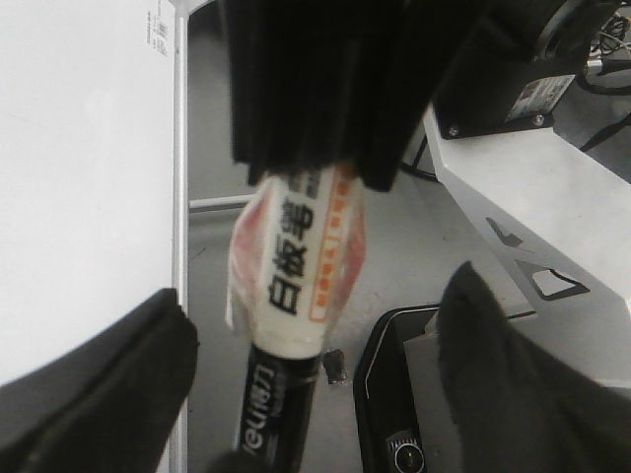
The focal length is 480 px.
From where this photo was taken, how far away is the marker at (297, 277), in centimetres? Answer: I'd estimate 9.0cm.
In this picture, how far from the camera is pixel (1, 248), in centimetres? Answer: Close to 31.0cm.
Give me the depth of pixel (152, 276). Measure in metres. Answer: Looks like 0.408m.
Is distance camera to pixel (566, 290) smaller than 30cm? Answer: No
